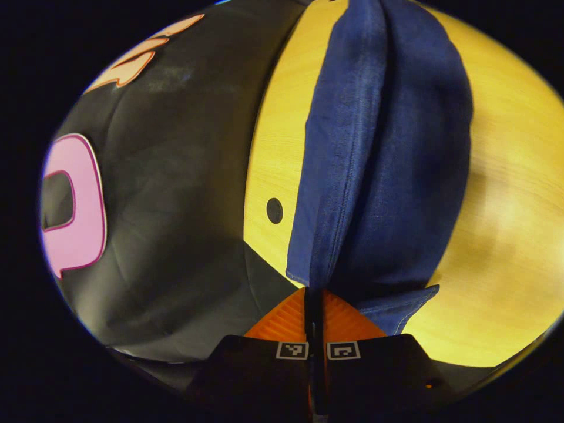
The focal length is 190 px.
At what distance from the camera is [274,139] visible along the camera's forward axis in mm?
367

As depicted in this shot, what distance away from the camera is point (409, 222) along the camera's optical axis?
0.16m

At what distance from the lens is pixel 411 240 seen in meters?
0.16

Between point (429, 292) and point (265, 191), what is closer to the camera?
point (429, 292)

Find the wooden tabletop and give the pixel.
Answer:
[517, 234]

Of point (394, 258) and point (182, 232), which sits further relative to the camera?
point (182, 232)

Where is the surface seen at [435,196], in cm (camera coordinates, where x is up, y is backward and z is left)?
(1.9, -14.0, -15.1)

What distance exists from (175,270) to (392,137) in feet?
1.62

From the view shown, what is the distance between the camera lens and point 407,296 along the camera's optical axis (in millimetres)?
150

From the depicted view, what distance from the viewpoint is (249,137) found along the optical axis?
428mm

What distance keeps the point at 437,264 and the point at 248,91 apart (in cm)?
50.9

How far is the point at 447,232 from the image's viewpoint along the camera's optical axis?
0.446 feet

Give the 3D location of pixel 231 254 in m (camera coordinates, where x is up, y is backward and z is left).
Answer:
(-0.132, -0.503, 0.144)

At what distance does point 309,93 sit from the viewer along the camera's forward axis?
0.28m

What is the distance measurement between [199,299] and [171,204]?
0.30 meters

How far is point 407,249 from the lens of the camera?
0.17 metres

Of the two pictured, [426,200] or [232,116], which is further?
[232,116]

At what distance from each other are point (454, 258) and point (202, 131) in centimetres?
46.8
